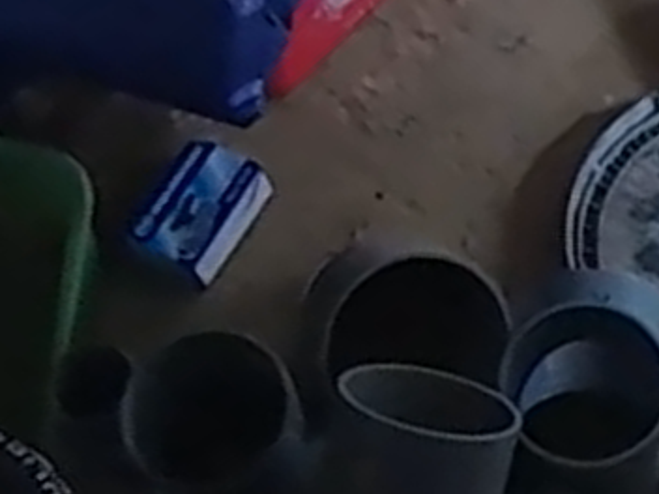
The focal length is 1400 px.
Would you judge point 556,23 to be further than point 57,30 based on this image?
Yes

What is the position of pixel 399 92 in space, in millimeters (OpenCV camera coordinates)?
(68, -149, 1360)

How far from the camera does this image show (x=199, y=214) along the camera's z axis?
1.288 metres

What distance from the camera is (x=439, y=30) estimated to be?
4.544ft

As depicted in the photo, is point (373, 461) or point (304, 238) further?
point (304, 238)

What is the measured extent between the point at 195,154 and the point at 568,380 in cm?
40.7

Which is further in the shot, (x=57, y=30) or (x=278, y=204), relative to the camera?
(x=278, y=204)

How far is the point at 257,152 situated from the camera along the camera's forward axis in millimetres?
1321

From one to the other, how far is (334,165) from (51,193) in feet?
0.880

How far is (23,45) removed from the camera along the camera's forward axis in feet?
2.869

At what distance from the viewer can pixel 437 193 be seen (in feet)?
4.323

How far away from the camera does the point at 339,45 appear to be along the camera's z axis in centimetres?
138.1

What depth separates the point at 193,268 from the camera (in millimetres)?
1295

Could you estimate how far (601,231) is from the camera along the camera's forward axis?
3.944 ft

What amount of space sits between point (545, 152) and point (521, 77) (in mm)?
91

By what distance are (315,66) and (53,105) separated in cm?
27.2

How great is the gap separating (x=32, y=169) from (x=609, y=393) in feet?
1.912

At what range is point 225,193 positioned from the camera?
1.290 metres

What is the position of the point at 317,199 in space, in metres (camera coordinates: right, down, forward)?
(-0.011, -0.044, 1.321)

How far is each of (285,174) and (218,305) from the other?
0.464 ft

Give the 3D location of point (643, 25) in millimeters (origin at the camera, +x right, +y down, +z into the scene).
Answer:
(296, -211, 1305)
